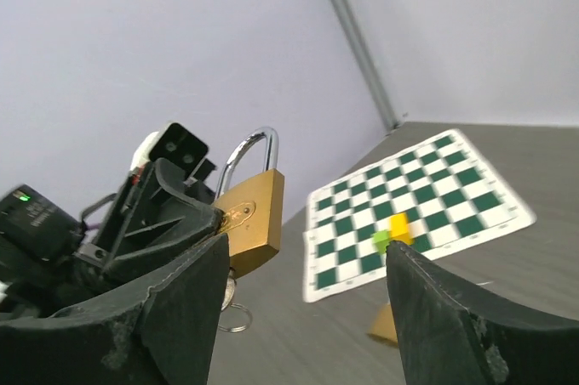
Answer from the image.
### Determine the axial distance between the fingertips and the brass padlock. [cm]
~4.1 cm

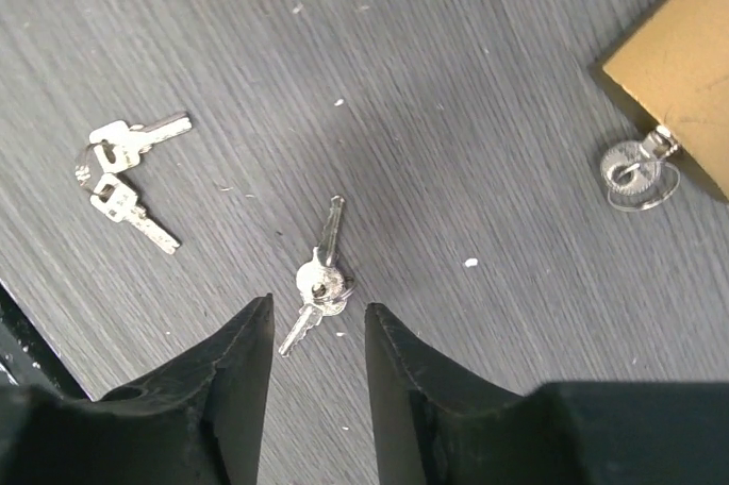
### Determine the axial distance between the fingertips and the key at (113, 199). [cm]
~5.4 cm

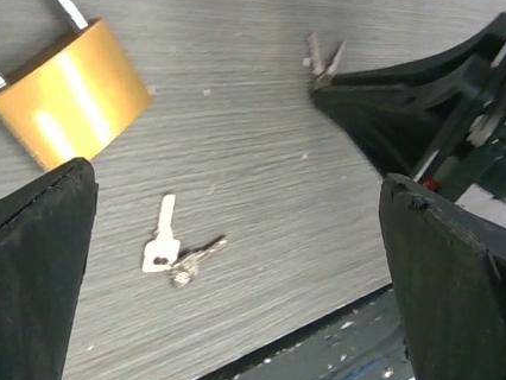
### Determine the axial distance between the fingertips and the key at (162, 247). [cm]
~4.0 cm

